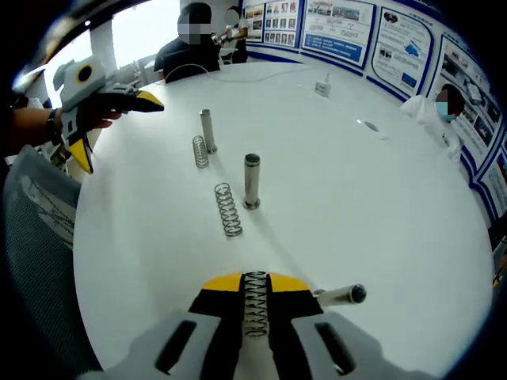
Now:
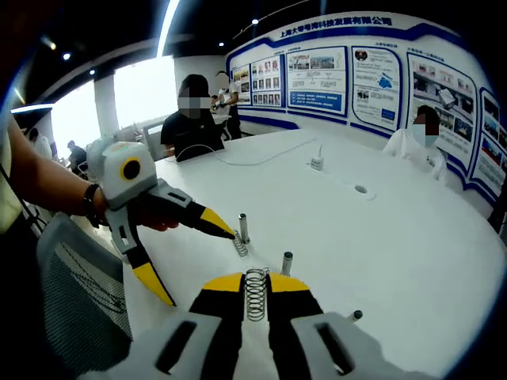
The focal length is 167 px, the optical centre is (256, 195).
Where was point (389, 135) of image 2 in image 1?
[406, 99]
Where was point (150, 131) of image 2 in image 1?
[147, 65]
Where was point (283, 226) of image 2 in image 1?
[266, 138]
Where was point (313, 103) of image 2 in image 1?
[329, 48]
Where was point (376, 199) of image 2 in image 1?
[387, 141]
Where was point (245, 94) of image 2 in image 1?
[257, 31]
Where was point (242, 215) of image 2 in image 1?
[205, 111]
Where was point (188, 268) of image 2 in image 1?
[137, 183]
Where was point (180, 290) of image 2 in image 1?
[122, 210]
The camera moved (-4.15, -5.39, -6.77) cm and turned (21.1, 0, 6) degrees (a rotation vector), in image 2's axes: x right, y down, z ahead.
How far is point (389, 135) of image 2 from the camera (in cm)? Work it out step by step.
In image 1: (406, 99)
Lens distortion: too large to triangulate
Depth ≈ 143.7 cm
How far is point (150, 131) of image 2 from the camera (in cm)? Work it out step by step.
In image 1: (147, 65)
Lens distortion: too large to triangulate
Depth ≈ 119.1 cm
